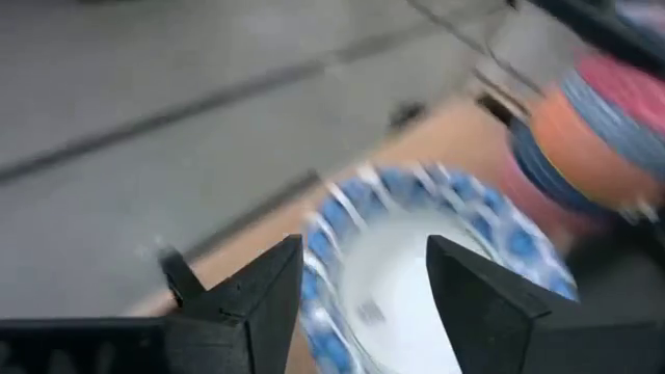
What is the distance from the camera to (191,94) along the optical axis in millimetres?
1754

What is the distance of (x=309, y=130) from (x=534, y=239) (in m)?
1.601

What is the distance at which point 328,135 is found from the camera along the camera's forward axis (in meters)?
1.790

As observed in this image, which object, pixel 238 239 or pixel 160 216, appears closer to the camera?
pixel 238 239

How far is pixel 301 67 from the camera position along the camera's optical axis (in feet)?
6.946

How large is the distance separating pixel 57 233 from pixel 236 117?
88.9cm

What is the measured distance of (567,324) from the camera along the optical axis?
53 millimetres

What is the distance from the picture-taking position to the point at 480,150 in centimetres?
37.6

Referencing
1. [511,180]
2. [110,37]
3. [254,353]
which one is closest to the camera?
[254,353]

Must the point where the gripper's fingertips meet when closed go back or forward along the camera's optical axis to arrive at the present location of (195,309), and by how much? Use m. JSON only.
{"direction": "back", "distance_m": 0.049}

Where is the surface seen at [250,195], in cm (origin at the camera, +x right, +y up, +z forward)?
(-36.3, -2.4, 145.0)

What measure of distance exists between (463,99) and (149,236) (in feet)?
3.969

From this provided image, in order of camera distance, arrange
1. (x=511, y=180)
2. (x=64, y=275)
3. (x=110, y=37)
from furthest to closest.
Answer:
(x=110, y=37) → (x=64, y=275) → (x=511, y=180)

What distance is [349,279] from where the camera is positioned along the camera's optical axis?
0.235 m

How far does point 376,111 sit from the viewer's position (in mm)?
2007

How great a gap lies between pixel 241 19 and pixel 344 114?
108.3 cm

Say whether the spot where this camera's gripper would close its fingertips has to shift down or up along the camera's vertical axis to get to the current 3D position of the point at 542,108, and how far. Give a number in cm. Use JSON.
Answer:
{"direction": "up", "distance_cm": 8.8}

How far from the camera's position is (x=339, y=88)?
6.755 ft

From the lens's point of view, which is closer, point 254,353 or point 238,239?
point 254,353

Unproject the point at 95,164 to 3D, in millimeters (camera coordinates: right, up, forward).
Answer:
(-985, 105, 1367)

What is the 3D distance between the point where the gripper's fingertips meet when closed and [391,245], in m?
0.154

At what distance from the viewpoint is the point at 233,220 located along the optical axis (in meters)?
1.358

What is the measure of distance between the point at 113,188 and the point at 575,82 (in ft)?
4.938

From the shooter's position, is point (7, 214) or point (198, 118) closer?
point (7, 214)

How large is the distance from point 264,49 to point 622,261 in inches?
83.17

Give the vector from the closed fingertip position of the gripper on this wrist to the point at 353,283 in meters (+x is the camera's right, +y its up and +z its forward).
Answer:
(0.003, -0.046, 0.126)

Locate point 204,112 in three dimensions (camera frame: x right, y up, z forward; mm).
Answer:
(-659, 390, 1686)
